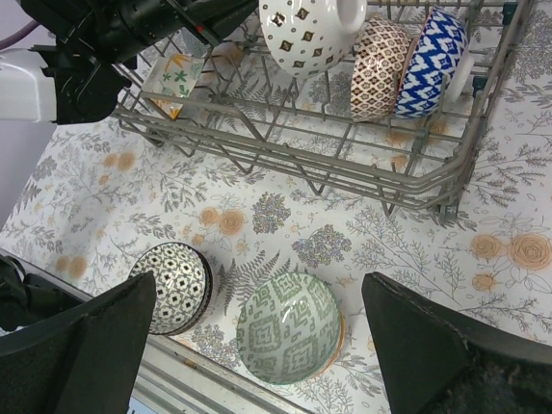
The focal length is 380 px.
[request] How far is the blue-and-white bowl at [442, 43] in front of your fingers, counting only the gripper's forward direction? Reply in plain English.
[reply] Along where the gripper points, the separation between its tips and the blue-and-white bowl is 28.0 centimeters.
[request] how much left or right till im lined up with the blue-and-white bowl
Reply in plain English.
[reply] The left-right offset of the blue-and-white bowl with respect to the end effector is 17.1 centimeters right.
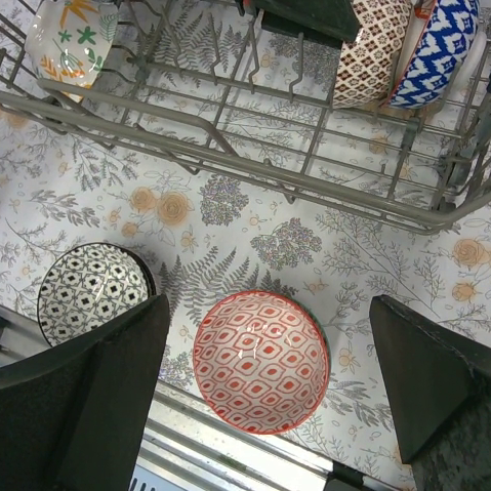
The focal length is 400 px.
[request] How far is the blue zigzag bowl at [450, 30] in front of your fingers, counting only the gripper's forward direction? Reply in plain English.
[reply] Along where the gripper points, the separation between its tips and the blue zigzag bowl is 22.9 centimeters.
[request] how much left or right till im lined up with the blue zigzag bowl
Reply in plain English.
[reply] The left-right offset of the blue zigzag bowl with respect to the end effector is 13.1 centimeters right.
